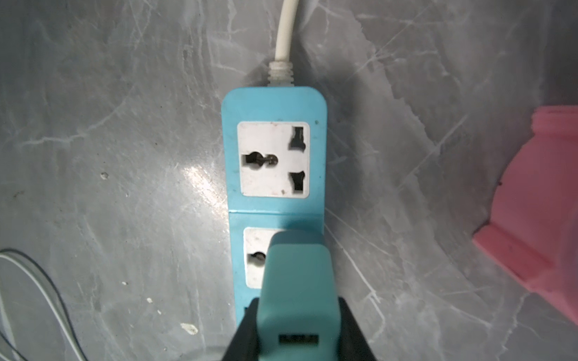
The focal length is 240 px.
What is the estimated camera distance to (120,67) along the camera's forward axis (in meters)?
0.138

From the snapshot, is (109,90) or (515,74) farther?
(109,90)

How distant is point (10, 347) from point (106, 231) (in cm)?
15.4

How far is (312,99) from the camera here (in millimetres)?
100

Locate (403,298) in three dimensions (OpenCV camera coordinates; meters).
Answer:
(0.075, 0.071, 0.153)

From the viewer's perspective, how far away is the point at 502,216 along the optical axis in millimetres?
122

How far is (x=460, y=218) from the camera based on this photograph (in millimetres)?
136

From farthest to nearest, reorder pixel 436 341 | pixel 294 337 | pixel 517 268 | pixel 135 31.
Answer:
pixel 436 341, pixel 135 31, pixel 517 268, pixel 294 337

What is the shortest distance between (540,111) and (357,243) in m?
0.112

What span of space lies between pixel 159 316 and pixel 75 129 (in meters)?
0.135

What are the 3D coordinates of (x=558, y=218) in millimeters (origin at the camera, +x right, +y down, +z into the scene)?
(112, 15, 97)

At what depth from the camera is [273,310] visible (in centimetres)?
7.3

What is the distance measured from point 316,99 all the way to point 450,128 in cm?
7.9

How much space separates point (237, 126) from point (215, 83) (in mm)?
44

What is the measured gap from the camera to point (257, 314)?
7.6cm

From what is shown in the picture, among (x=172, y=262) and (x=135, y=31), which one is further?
(x=172, y=262)

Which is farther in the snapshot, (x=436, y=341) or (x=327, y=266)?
(x=436, y=341)

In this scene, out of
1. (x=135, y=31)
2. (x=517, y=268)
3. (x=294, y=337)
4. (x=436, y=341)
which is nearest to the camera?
(x=294, y=337)

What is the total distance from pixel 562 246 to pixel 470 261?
0.051 metres

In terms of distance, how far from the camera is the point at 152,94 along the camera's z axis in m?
0.139

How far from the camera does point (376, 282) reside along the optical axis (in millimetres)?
152

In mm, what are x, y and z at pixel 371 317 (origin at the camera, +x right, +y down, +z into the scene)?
(56, 86, 159)

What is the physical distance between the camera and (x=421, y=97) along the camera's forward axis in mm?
123
